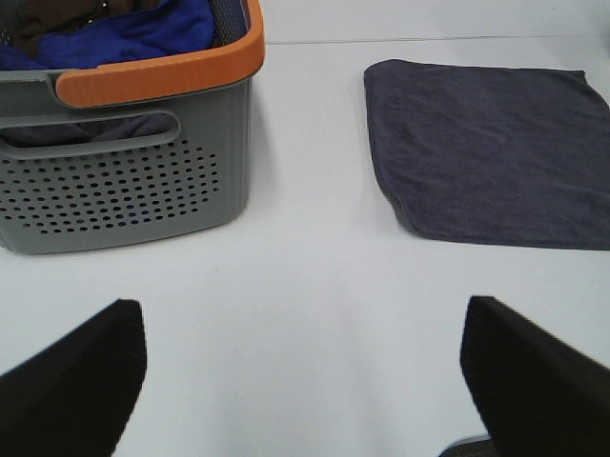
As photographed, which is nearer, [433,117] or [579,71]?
[433,117]

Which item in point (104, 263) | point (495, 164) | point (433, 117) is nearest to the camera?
point (104, 263)

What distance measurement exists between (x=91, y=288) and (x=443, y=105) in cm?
48.3

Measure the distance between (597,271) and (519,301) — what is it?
0.097m

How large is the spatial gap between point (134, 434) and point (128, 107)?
0.750ft

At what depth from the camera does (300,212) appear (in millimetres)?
488

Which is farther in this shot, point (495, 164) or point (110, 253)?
point (495, 164)

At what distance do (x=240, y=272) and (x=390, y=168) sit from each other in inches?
8.63

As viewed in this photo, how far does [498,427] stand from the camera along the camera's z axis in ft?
0.341

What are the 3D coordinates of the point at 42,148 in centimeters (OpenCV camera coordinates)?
(-18.2, -4.2, 33.2)

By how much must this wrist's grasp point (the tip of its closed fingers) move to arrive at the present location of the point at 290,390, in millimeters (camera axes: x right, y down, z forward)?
(-10, 109, 243)

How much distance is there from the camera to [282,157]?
0.543 metres

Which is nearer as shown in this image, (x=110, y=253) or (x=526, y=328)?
(x=526, y=328)

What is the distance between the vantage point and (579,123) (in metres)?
0.631

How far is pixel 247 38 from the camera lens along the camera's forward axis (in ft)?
1.080

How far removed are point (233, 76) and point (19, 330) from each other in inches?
10.43

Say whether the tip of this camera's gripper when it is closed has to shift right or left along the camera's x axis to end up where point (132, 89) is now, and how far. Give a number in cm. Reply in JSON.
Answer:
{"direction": "left", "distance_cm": 11.0}

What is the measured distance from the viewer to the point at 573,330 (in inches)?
16.56

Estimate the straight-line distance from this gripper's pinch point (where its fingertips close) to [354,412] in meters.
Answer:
0.269

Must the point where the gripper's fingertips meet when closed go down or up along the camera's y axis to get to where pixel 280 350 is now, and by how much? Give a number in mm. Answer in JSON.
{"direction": "down", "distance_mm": 85}

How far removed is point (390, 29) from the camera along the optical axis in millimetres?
771

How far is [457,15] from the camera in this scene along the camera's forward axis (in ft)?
2.707

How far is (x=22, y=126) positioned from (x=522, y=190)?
48.7 centimetres

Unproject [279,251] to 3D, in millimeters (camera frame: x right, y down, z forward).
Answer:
(-23, 42, 453)

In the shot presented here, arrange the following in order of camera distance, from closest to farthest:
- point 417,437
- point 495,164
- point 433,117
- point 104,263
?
point 417,437 < point 104,263 < point 495,164 < point 433,117

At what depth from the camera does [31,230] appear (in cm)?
39.5

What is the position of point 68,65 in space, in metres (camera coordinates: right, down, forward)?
(-0.257, -0.156, 0.519)
